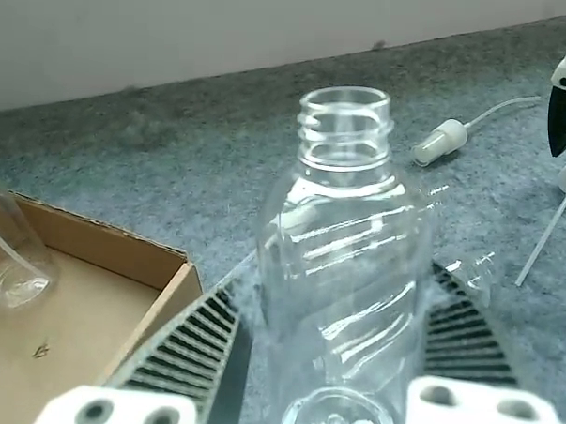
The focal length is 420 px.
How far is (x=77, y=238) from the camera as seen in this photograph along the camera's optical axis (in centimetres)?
25.2

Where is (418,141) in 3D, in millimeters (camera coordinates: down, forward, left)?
(-57, 339, -108)

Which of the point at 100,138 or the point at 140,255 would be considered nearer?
the point at 140,255

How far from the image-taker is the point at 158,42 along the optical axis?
1.329 feet

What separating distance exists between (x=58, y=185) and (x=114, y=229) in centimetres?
12.7

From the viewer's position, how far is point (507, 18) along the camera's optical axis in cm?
47.5

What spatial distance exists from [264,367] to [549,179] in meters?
0.237

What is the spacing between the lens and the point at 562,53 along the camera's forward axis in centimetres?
42.6

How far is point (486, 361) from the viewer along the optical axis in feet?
0.282

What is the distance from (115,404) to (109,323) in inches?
6.81

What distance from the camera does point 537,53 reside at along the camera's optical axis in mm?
428

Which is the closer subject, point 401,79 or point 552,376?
point 552,376

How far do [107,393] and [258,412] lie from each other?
0.445 feet

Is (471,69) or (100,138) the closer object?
(100,138)

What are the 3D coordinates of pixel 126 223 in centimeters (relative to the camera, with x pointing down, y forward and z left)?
(0.8, 29.1, 10.7)

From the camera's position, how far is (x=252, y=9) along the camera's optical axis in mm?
405

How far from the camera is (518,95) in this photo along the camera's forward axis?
38.0cm

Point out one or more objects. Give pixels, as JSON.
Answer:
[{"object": "uncapped clear bottle", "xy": [345, 257]}]
